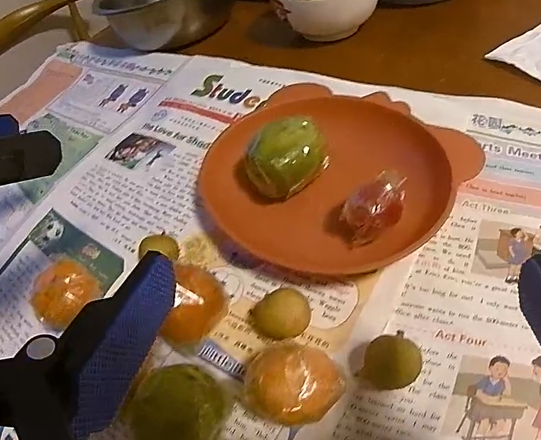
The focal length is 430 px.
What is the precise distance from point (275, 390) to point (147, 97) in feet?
1.031

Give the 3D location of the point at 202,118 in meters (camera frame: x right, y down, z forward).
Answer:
(-0.056, -0.080, 0.339)

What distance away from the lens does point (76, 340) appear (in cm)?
8.3

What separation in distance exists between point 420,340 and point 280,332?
66 mm

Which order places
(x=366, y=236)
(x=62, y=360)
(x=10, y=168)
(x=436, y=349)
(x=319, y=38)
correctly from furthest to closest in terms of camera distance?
1. (x=319, y=38)
2. (x=366, y=236)
3. (x=436, y=349)
4. (x=10, y=168)
5. (x=62, y=360)

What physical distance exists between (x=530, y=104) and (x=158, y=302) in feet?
0.987

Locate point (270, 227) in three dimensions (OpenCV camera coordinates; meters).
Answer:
(0.000, 0.005, 0.257)

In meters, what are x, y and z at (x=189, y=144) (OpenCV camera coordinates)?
(-0.063, -0.056, 0.325)

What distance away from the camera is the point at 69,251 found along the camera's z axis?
0.282 meters

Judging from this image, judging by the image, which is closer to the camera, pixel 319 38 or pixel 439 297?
pixel 439 297

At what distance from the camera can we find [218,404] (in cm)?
17.2

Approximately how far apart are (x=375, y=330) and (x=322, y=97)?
16.5 cm

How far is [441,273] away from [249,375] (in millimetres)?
112

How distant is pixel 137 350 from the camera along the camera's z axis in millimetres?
97

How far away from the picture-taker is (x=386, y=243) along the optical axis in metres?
0.225

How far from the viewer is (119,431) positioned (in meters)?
0.193

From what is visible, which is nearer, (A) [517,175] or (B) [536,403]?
(B) [536,403]

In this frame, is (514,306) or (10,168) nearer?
(10,168)

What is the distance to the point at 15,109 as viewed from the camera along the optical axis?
0.449 meters

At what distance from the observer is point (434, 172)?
0.234 m

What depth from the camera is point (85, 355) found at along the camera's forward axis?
0.078 metres

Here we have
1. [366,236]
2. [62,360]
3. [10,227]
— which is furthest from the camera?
[10,227]

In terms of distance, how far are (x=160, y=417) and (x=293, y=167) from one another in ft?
0.500
